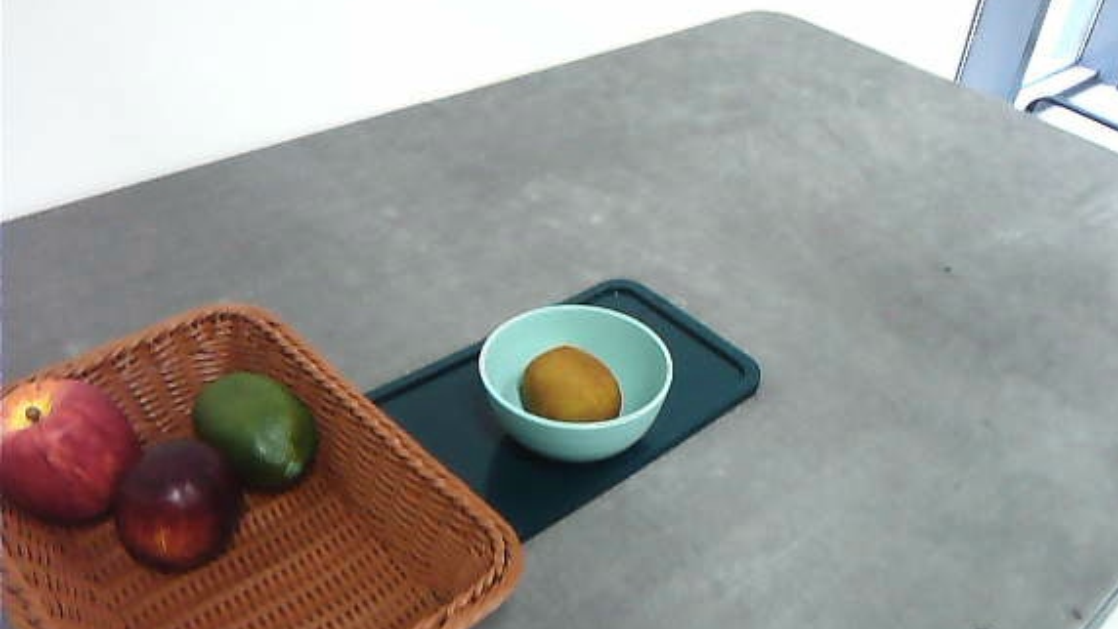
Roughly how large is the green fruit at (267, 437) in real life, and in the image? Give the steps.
Actual size ~ 7.5 cm
Opposite edges: (215, 380), (301, 473)
Size in pixels = sqrt((301 - 215)**2 + (473 - 380)**2) = 127 px
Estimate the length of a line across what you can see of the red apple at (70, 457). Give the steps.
Actual size ~ 7.8 cm
Opposite edges: (70, 379), (70, 526)
Size in pixels = 526 - 379 = 147 px
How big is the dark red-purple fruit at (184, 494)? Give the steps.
Actual size ~ 6.6 cm
Opposite edges: (144, 563), (212, 449)
Size in pixels = sqrt((212 - 144)**2 + (563 - 449)**2) = 133 px
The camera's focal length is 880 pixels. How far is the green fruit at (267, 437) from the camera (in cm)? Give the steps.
Depth = focal length * actual size / size in pixels = 880 * 7.5 / 127 = 52.0 cm
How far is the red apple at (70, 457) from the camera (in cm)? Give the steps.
Depth = focal length * actual size / size in pixels = 880 * 7.8 / 147 = 46.7 cm
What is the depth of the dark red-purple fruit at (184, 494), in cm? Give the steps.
Depth = focal length * actual size / size in pixels = 880 * 6.6 / 133 = 43.7 cm
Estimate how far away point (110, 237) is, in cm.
71.0
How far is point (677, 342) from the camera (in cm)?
66.8
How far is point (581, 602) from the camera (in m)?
0.494
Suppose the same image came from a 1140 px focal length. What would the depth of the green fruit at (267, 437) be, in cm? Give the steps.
Depth = focal length * actual size / size in pixels = 1140 * 7.5 / 127 = 67.3 cm
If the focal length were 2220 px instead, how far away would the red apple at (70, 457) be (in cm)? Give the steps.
Depth = focal length * actual size / size in pixels = 2220 * 7.8 / 147 = 117.8 cm
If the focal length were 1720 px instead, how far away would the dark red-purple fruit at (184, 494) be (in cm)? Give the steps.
Depth = focal length * actual size / size in pixels = 1720 * 6.6 / 133 = 85.4 cm
